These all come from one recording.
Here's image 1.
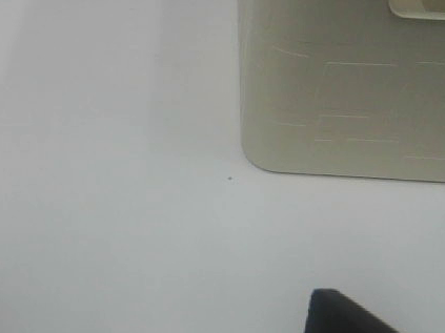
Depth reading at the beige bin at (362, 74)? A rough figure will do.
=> Maybe 0.36 metres.
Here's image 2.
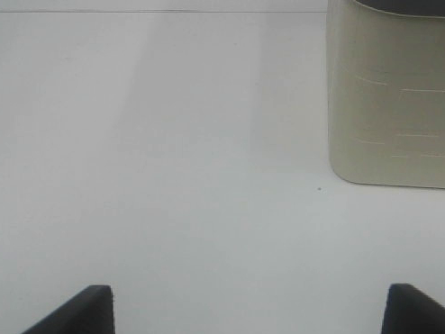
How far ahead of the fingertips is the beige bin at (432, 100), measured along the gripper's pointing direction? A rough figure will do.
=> I'd say 0.26 metres.
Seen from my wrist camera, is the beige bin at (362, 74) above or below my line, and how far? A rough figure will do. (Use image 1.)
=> Just 0.02 metres up.
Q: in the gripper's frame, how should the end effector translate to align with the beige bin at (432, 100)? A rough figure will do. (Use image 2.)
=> It needs 0.15 metres right and 0.02 metres up.
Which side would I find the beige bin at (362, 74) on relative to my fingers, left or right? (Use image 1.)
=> Should be right.
